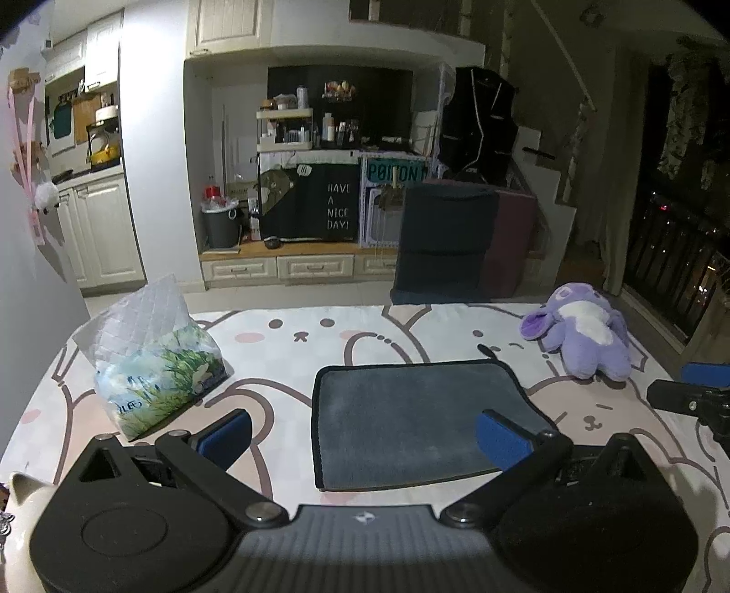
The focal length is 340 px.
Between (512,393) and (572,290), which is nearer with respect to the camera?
(512,393)

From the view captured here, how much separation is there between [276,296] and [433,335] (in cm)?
164.4

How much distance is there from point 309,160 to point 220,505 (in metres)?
2.05

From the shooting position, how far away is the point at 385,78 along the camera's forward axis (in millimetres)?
1787

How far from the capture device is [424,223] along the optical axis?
1152 mm

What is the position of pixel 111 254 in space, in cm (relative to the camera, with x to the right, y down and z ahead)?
(-174.3, -54.5, 182.9)

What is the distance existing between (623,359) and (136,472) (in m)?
0.62

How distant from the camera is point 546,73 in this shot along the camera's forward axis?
57.98 inches

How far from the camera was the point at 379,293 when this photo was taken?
2.13 m

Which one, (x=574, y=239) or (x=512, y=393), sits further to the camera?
(x=574, y=239)

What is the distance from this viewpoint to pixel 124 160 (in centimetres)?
147.0

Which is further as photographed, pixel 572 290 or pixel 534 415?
pixel 572 290

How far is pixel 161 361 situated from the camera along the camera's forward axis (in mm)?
361

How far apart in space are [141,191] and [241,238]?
76.4 cm

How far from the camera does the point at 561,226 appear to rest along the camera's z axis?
2132 mm

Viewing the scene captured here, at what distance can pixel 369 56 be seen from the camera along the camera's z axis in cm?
152.5

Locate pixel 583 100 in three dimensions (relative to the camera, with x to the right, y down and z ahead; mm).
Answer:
(1515, -1611, 1572)

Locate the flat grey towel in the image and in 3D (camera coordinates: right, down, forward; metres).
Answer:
[424, 420], at (0.074, 0.106, 0.402)
